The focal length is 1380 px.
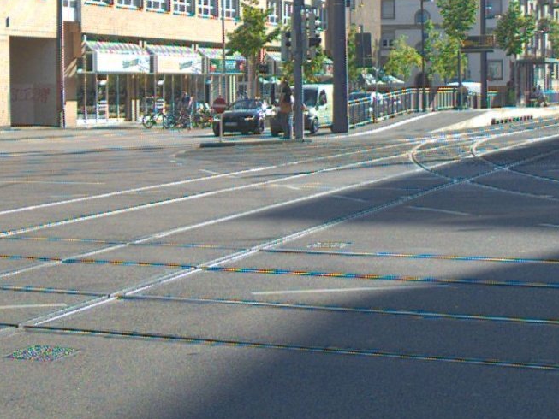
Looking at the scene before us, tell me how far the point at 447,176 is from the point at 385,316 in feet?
43.2

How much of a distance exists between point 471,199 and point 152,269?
740 centimetres

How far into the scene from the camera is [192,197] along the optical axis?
58.5 ft

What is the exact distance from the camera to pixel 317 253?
1217 centimetres

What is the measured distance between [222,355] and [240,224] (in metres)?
6.92

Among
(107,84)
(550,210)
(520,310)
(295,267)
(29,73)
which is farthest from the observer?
(107,84)

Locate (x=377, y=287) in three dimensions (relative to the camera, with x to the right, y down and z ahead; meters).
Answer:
(0.71, 0.54, 10.16)

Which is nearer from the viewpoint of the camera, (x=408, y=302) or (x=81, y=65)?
(x=408, y=302)

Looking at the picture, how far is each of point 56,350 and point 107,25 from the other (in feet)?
229

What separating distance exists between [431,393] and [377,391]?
258mm

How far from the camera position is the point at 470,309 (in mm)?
9219

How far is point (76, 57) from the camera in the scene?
239 ft

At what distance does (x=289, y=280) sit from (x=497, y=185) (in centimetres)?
976

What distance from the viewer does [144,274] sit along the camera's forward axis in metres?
10.8

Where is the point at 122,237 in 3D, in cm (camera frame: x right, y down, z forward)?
(-150, 25, 1328)

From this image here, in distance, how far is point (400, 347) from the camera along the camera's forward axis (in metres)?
7.89

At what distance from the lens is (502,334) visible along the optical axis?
27.4 ft

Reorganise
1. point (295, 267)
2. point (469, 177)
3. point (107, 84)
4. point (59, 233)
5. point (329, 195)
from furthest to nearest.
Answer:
point (107, 84)
point (469, 177)
point (329, 195)
point (59, 233)
point (295, 267)

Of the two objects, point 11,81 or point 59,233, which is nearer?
point 59,233

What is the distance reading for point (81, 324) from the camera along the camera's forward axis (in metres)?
8.52

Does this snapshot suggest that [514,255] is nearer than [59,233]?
Yes

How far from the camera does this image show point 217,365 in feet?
24.0

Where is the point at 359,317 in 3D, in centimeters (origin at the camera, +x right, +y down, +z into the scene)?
(51, 65, 890)
